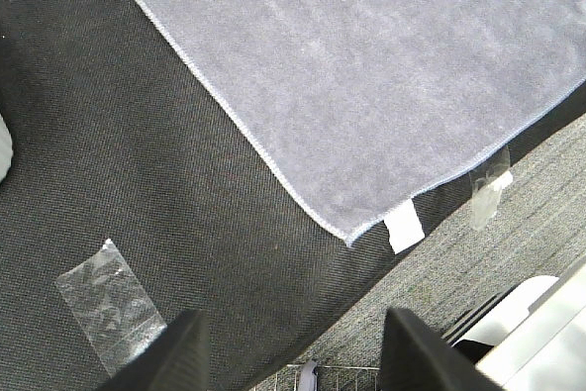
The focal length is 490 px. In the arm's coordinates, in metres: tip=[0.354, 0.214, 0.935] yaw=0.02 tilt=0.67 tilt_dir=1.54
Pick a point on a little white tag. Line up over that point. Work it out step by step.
Little white tag: pixel (406, 227)
Where the gripper would land: (272, 360)
Error right in the image ≈ 0.094 m
Error up in the image ≈ 0.092 m
Image right, in the arm's axes = (cos(yaw), sin(yaw)) = (cos(0.02), sin(0.02)) = (1.000, 0.020)
Image up, in the arm's axes = (-sin(yaw), cos(yaw)) = (-0.020, 1.000)
Move = error right × image right + error up × image up = 0.094 × (1.000, 0.020) + 0.092 × (-0.020, 1.000) = (0.092, 0.094) m
Goal = tip + move = (0.354, 0.214) + (0.092, 0.094) = (0.446, 0.308) m
Distance to move = √(0.092² + 0.094²) = 0.132 m
Lined up already (within 0.02 m)? 0.132 ≥ 0.02, so no
